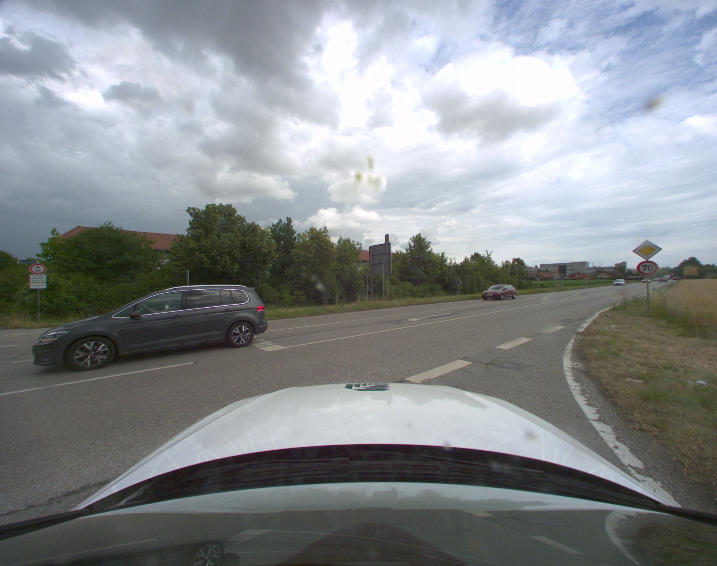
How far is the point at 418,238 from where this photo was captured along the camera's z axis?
116ft

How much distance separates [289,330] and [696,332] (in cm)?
1290

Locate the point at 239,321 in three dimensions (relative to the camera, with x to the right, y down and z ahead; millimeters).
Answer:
(-3225, 1018, 7008)

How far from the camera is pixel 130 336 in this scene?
19.0ft

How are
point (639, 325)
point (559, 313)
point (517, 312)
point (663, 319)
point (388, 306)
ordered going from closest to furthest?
point (639, 325) < point (663, 319) < point (559, 313) < point (517, 312) < point (388, 306)

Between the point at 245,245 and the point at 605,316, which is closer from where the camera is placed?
the point at 605,316

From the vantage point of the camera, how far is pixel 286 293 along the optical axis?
22503 millimetres

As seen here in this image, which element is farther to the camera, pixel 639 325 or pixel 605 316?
pixel 605 316

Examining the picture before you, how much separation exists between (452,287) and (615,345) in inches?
1271

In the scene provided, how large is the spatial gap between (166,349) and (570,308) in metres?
18.4

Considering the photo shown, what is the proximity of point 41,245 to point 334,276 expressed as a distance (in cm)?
2521

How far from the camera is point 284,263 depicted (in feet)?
96.6

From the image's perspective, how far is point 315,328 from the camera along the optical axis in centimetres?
1033

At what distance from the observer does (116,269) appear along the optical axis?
2248 cm

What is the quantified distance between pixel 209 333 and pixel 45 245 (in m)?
28.5

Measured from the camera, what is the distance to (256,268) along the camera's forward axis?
846 inches

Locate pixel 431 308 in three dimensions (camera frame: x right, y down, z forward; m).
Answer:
(4.43, 1.76, 17.54)

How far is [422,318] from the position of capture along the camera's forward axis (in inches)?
491

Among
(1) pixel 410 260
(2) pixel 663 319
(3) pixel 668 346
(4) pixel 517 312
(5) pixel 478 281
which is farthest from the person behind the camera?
(5) pixel 478 281

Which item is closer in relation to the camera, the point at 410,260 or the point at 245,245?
the point at 245,245

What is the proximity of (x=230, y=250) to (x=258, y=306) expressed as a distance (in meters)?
13.7

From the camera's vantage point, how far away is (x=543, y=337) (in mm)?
7186

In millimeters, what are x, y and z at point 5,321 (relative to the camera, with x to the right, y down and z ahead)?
(-19853, 2188, 14889)
